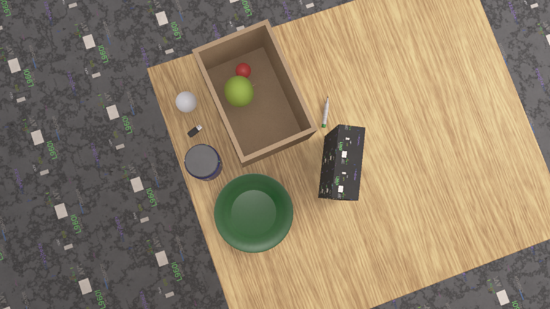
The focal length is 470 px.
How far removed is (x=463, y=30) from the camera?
136.3 cm

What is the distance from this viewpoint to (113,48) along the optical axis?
81.45 inches

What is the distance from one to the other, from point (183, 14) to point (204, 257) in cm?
107.2

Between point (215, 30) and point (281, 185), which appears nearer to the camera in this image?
point (281, 185)

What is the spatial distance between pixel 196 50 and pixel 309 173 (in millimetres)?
445

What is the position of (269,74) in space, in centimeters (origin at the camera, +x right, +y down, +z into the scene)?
(-1.6, -22.3, 131.7)

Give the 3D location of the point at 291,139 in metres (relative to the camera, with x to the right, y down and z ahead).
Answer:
(0.041, -0.036, 1.134)

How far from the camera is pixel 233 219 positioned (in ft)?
4.174

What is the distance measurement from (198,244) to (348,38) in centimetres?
111.2

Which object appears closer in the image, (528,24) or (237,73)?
(237,73)

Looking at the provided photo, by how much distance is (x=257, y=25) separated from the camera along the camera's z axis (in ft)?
3.793

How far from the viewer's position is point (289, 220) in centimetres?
126.8

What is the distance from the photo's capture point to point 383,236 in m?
1.294

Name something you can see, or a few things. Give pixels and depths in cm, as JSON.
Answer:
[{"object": "ball", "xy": [243, 70], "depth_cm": 127.1}, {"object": "USB stick", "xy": [194, 131], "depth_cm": 128.6}, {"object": "marker", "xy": [325, 113], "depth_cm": 130.6}, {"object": "box", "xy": [342, 163], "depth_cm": 109.3}]

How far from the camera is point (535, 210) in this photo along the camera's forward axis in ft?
4.344

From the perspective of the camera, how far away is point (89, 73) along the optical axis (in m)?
2.053

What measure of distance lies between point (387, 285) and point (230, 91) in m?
0.669

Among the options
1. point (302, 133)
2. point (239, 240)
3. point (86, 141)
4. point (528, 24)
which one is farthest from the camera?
point (528, 24)
